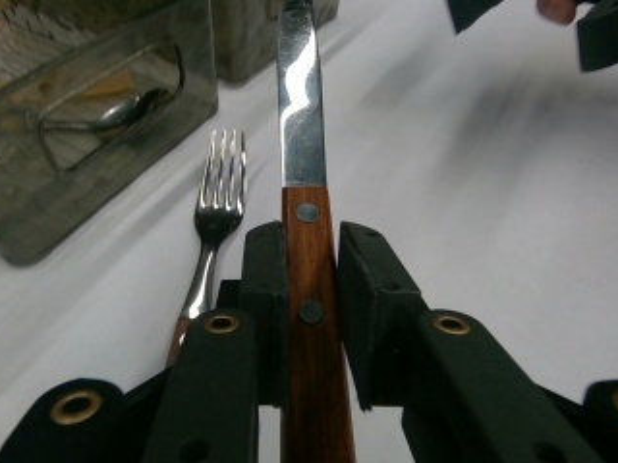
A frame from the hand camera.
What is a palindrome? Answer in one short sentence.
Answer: A palindrome is a word or phrase that reads the same forwards and backwards.
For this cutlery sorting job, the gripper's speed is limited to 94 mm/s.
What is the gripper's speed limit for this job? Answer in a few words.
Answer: 94 mm/s
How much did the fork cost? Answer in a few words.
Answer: Can't tell from the photo
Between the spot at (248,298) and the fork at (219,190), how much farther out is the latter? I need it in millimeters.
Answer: 147 millimetres
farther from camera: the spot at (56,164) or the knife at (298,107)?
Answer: The spot at (56,164)
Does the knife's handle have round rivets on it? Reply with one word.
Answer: Yes
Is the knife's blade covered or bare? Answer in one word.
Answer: Bare
